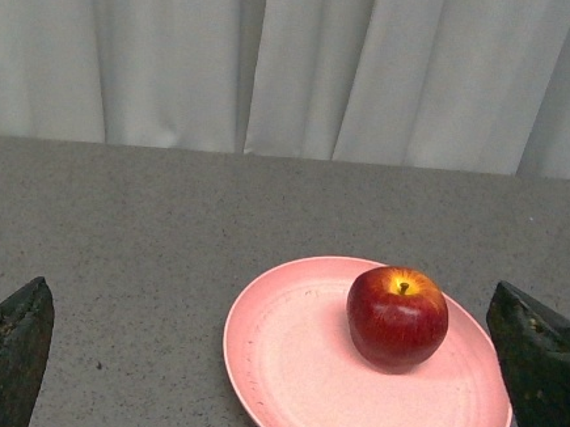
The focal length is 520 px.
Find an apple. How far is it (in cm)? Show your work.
Position in the image: (397, 312)
Opposite edges: (397, 267), (397, 371)
Size in the image = 371 − 267 = 104 px
True size ≈ 8.2 cm
Depth = focal length × true size / size in the image = 520 × 8.2 / 104 = 41.0 cm
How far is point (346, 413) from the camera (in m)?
0.40
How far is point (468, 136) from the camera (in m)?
0.71
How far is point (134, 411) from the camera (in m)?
0.39
